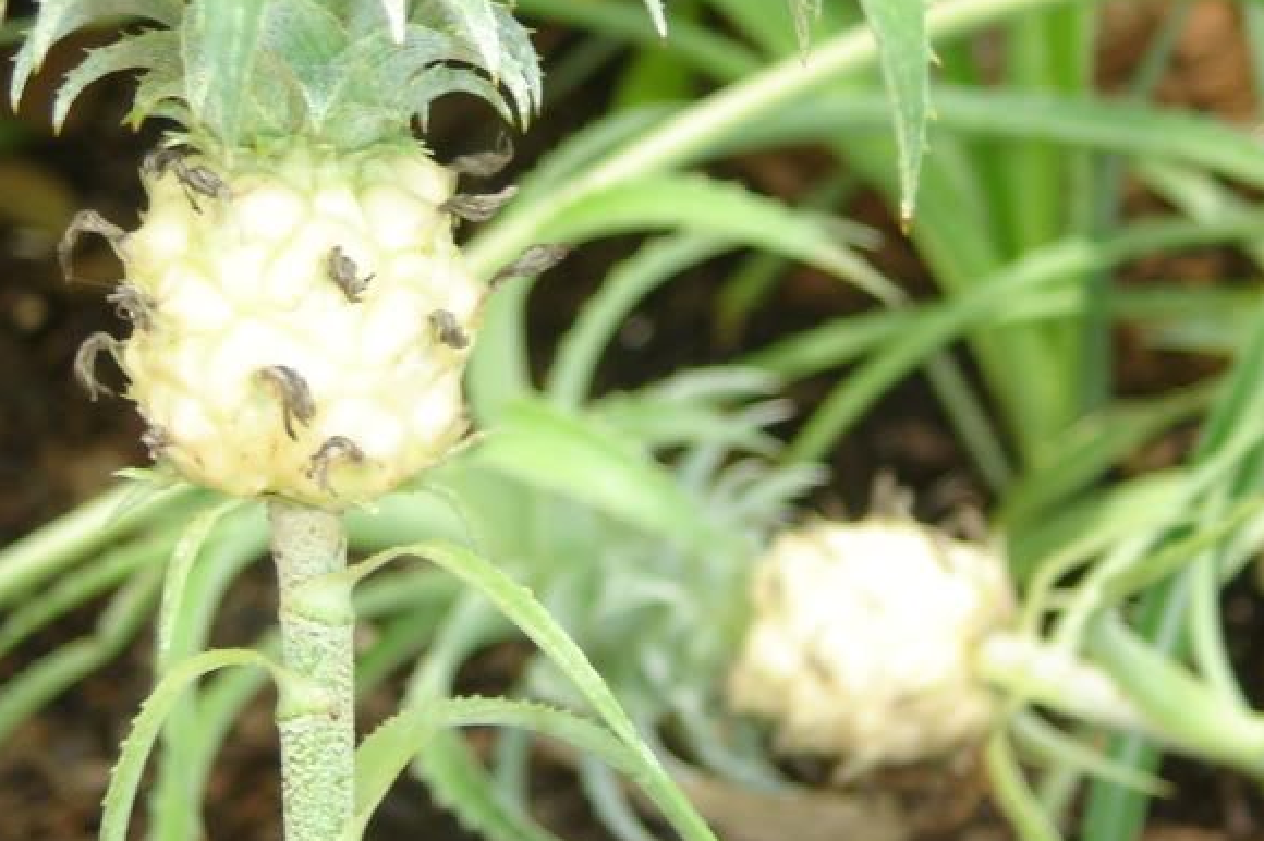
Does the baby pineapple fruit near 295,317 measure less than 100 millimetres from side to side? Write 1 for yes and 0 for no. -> 1
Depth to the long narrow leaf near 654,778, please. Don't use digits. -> Five hundred eight millimetres.
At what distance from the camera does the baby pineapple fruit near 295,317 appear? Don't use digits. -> Five hundred five millimetres.
